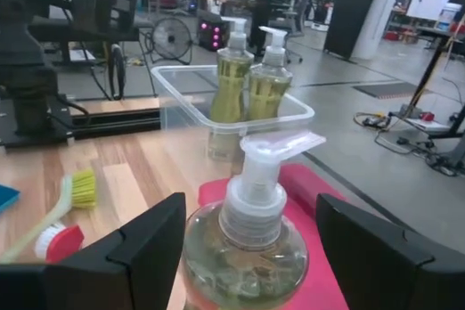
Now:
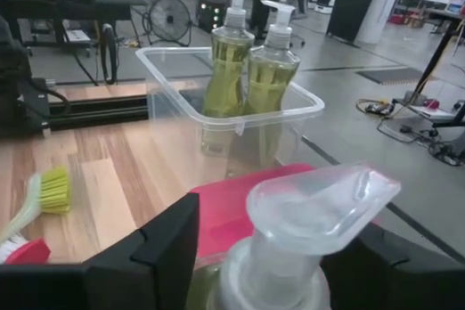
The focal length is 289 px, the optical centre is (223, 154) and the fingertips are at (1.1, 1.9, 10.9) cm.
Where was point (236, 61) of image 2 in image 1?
[238, 77]
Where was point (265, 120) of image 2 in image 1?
[264, 125]
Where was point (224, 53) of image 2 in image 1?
[227, 70]
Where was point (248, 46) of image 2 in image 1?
[249, 64]
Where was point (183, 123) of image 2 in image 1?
[193, 132]
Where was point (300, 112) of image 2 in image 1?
[294, 119]
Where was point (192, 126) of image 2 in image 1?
[201, 135]
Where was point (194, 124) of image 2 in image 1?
[203, 132]
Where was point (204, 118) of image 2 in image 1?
[214, 124]
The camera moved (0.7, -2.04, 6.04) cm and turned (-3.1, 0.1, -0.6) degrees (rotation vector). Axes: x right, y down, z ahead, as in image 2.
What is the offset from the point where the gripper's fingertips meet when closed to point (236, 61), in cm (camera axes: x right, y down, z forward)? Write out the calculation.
Same point in image 1: (238, 77)
Lens distortion: small
Corrected for the turn = (238, 77) rotated by (3.1, -0.1, 0.6) degrees = (239, 60)
Disparity in x = 239 − 236 = 3 px, too small to triangulate
Depth by eye ≈ 33.2 cm
Right of the camera = (x − centre x) × depth / focal length = (236 − 223) × 33.2 / 289 = 1.5 cm
Down from the camera = (y − centre y) × depth / focal length = (61 − 154) × 33.2 / 289 = -10.7 cm
From the fingertips = (right, down, depth) − fingertips = (1.5, -10.7, 33.2) − (1.1, 1.9, 10.9) = (0.4, -12.6, 22.3) cm
Between the fingers? no
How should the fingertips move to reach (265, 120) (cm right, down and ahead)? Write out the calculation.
Same point in image 1: (264, 125)
Lens distortion: small
Corrected for the turn = (264, 125) rotated by (3.1, -0.1, 0.6) degrees = (264, 110)
Disparity in y = 110 − 120 = -10 px
Pixels from centre = 110 − 154 = -44 px
Depth = (focal length × move down − pixels from centre × move ahead) / disparity = (289 × (-2.04) − (-44) × 6.04) / (-10) = (-589.56 − (-265.76)) / (-10) = -323.8 / (-10) = 32.4 cm
Right of the camera = (x − centre x) × depth / focal length = (265 − 223) × 32.4 / 289 = 4.7 cm
Down from the camera = (y − centre y) × depth / focal length = (120 − 154) × 32.4 / 289 = -3.8 cm
From the fingertips = (right, down, depth) − fingertips = (4.7, -3.8, 32.4) − (1.1, 1.9, 10.9) = (3.6, -5.7, 21.5) cm
Between the fingers? no
